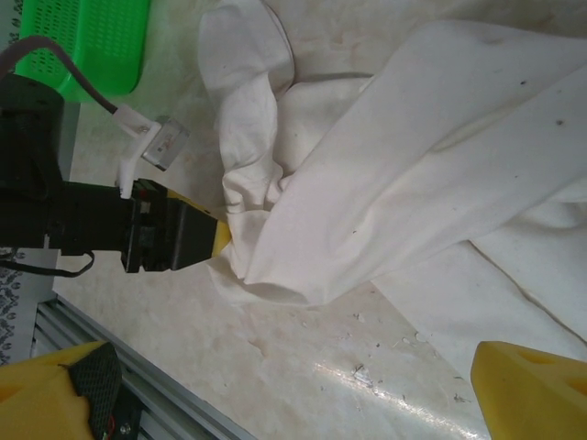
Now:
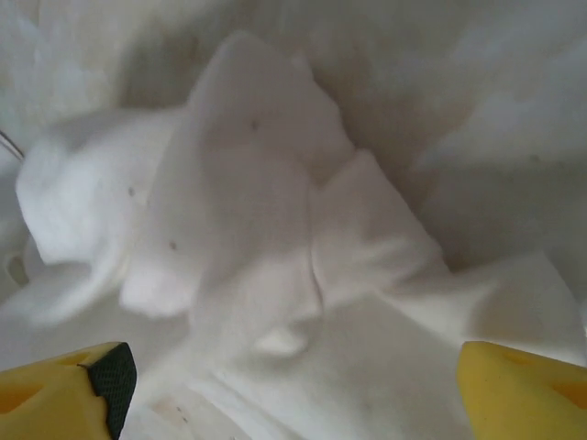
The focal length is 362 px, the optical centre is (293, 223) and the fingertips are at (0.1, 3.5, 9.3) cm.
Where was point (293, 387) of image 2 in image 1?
[560, 244]
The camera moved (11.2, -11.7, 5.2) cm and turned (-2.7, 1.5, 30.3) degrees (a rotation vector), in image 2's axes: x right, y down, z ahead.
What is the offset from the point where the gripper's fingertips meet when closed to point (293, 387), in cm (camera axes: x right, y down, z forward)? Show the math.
Same point in image 1: (560, 244)
Lens distortion: small
Corrected for the turn = (560, 244) rotated by (2.7, -1.5, -30.3) degrees = (518, 94)
Parallax in y = 94 - 387 = -293 px
Pixels from centre = 94 - 223 = -129 px
Depth = (focal length * move down - pixels from centre * move ahead) / parallax = (362 * (-11.7) - (-129) * 5.2) / (-293) = (-4235.4 - (-670.8)) / (-293) = -3564.6 / (-293) = 12.2 cm
Right of the camera = (x - centre x) * depth / focal length = (293 - 293) * 12.2 / 362 = 0.0 cm
Down from the camera = (y - centre y) * depth / focal length = (387 - 223) * 12.2 / 362 = 5.5 cm
From the fingertips = (right, down, depth) - fingertips = (0.0, 5.5, 12.2) - (0.1, 3.5, 9.3) = (-0.1, 2.0, 2.9) cm
Between the fingers? no
